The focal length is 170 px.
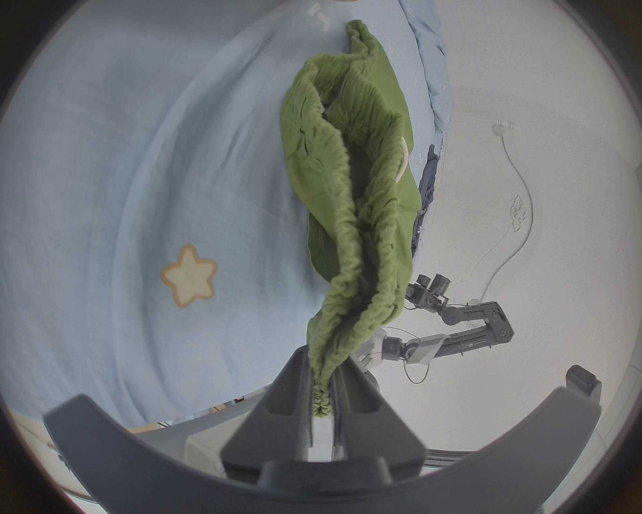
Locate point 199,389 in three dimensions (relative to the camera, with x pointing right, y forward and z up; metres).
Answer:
(-0.101, 0.103, -0.110)

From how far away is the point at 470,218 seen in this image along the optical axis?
0.791m

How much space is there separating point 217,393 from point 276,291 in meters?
0.114

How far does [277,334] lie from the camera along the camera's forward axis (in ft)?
0.560

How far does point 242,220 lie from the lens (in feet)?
0.364

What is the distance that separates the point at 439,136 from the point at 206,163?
1209 millimetres

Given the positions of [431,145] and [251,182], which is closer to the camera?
[251,182]

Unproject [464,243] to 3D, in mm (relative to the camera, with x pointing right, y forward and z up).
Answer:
(811, 805, 79)

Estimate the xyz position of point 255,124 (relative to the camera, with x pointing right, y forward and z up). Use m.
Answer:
(-0.043, 0.093, 0.087)

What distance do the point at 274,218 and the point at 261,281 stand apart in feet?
0.171

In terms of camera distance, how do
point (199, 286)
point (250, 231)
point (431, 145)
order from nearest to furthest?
1. point (199, 286)
2. point (250, 231)
3. point (431, 145)

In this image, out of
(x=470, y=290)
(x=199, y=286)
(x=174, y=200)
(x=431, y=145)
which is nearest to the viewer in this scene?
(x=174, y=200)

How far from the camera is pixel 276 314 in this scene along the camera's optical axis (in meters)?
0.163

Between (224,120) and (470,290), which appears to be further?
(470,290)

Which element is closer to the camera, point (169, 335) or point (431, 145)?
point (169, 335)

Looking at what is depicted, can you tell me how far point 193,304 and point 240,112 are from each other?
0.411ft

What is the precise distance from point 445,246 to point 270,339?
105.3cm

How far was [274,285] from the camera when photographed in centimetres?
15.1

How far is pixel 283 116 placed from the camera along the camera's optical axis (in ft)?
0.347

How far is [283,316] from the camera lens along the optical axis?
172mm

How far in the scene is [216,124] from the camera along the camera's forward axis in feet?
0.244

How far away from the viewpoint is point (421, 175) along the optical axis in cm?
55.0

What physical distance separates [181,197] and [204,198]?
0.044ft
